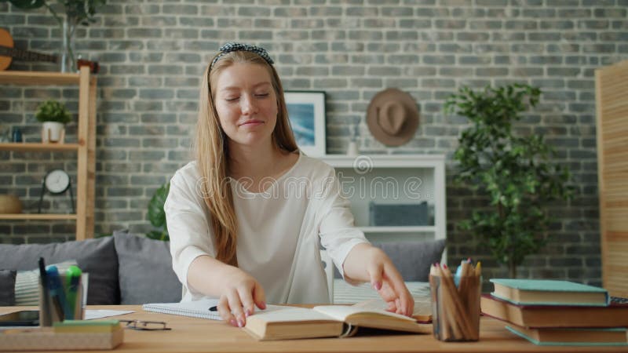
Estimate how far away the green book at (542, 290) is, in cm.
89.6
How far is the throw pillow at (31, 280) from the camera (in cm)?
240.0
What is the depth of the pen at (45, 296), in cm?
92.7
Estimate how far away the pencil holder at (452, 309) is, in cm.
89.7
